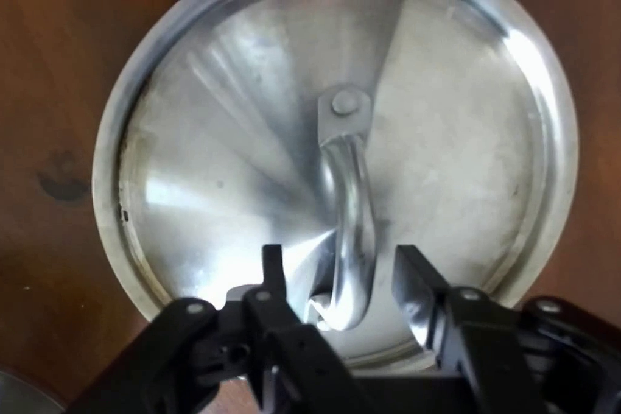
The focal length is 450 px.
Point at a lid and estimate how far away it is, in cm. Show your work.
Pixel: (352, 126)
Endpoints: (94, 181), (575, 181)
Size in the image = 575 - 94 = 481 px
True size ≈ 19.5 cm
Distance from the camera = focal length · true size / size in the image = 450 · 19.5 / 481 = 18.2 cm
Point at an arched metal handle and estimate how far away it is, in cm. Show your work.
Pixel: (339, 305)
Endpoints: (339, 330), (352, 87)
Size in the image = √((352 - 339)² + (330 - 87)²) = 243 px
True size ≈ 9.8 cm
Distance from the camera = focal length · true size / size in the image = 450 · 9.8 / 243 = 18.1 cm
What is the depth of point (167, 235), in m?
0.198
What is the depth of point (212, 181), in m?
0.184
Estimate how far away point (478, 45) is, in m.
0.162
